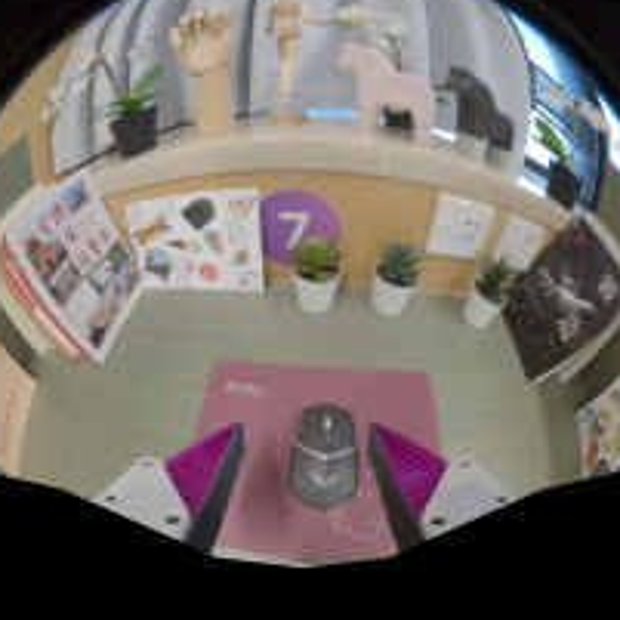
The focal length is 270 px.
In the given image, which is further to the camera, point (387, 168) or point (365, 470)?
point (387, 168)

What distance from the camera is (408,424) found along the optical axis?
26.2cm

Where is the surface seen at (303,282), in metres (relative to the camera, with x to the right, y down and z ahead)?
(-0.007, -0.035, 0.333)

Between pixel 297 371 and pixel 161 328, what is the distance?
0.207 metres

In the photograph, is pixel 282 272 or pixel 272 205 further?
pixel 282 272

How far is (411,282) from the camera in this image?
0.332 meters

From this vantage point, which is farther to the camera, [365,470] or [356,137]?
[356,137]

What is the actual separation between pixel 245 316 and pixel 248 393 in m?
0.118

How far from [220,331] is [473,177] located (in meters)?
0.389

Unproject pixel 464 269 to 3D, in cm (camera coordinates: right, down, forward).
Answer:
(24.2, -6.5, 37.1)

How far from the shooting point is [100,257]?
30.1cm

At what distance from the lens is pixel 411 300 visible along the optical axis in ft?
1.287

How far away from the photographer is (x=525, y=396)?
274 mm

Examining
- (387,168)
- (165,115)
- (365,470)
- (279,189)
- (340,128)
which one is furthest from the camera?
(165,115)

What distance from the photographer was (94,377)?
0.281 meters

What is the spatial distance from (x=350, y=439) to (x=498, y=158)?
0.475 m

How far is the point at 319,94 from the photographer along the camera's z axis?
53.7cm

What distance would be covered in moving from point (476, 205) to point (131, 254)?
0.520 meters

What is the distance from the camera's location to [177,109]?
56.5 centimetres

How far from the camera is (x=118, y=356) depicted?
1.015 ft

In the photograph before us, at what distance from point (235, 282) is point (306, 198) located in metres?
0.161

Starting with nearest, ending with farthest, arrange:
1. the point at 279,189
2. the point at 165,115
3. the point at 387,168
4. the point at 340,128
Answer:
the point at 387,168, the point at 279,189, the point at 340,128, the point at 165,115

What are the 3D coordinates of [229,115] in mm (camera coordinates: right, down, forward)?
(-108, -272, 288)
